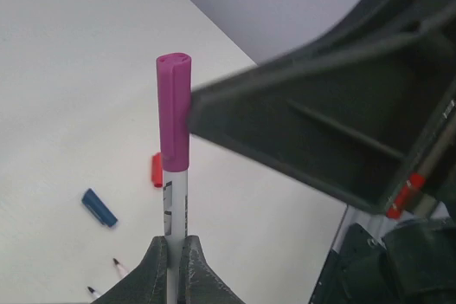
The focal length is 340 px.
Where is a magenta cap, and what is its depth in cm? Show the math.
Pixel: (173, 67)
Opposite edges: (173, 54), (173, 171)
Size in pixels = 171 - 54 = 117 px
Actual size ≈ 4.2 cm
Distance = focal length × actual size / size in pixels = 340 × 4.2 / 117 = 12.2 cm
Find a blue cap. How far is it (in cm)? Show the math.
Pixel: (93, 203)
Opposite edges: (84, 193), (113, 225)
Size in pixels = √((113 - 84)² + (225 - 193)²) = 43 px
Actual size ≈ 4.0 cm
Distance = focal length × actual size / size in pixels = 340 × 4.0 / 43 = 31.6 cm
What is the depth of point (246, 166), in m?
0.452
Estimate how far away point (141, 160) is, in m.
0.378
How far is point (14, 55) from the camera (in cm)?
36.5
